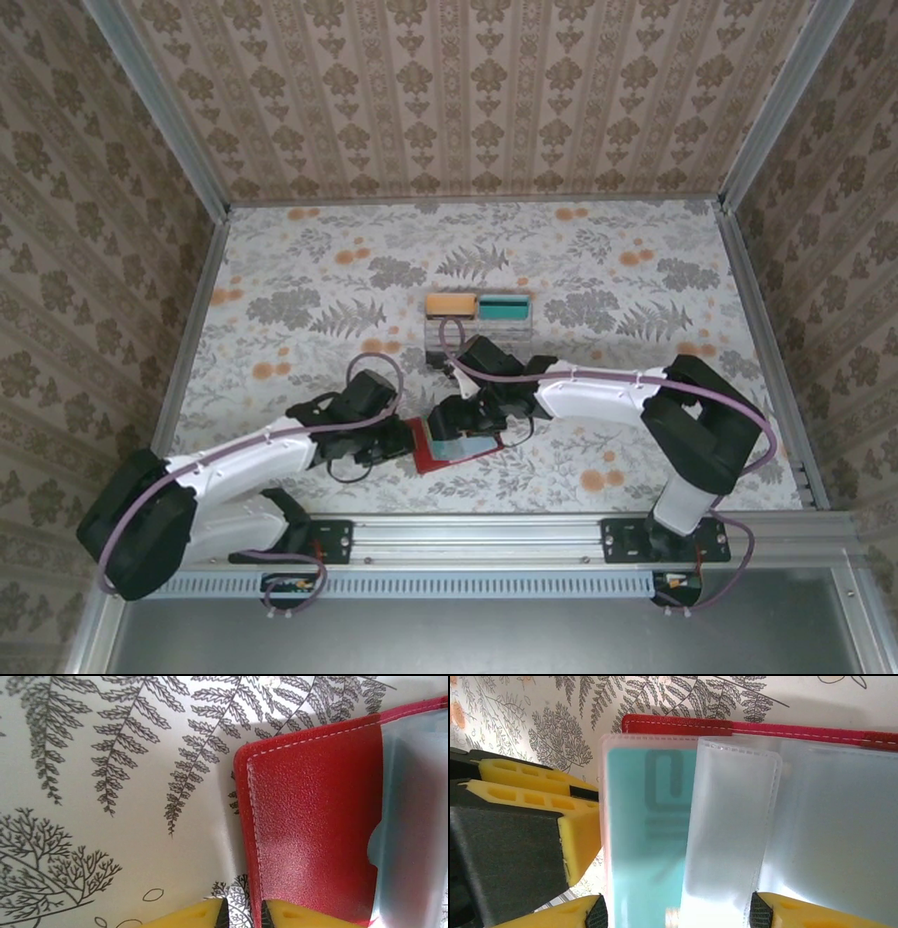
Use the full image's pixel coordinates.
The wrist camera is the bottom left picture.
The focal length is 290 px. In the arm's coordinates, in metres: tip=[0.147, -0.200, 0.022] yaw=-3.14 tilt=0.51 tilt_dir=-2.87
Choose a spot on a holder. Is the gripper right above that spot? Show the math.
Holder: at (313, 827)
Going straight down, the gripper lands at: (230, 892)
Offset right in the image ≈ 0.031 m
Offset up in the image ≈ 0.021 m
Image right, in the arm's axes = (cos(yaw), sin(yaw)) = (cos(-3.14), sin(-3.14)) = (-1.000, -0.002)
Image up, in the arm's axes = (-sin(yaw), cos(yaw)) = (0.002, -1.000)
Move = offset right * image right + offset up * image up = 0.031 * (-1.000, -0.002) + 0.021 * (0.002, -1.000) = (-0.031, -0.021) m
Target = tip + move = (0.147, -0.200) + (-0.031, -0.021) = (0.116, -0.221) m
Distance to move = sqrt((-0.031)^2 + (-0.021)^2) = 0.037 m
Lined up (within 0.02 m)? 0.037 >= 0.02, so no
